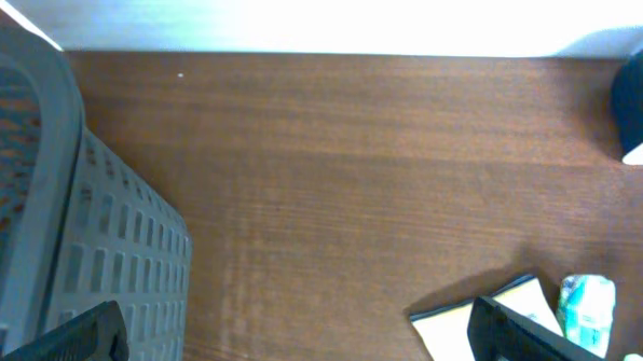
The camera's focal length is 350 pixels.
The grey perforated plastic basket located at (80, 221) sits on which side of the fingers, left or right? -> left
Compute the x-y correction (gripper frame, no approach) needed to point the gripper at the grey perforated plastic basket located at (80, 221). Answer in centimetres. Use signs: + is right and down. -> (-12.7, 3.1)
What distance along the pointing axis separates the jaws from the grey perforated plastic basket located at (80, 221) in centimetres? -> 10.4
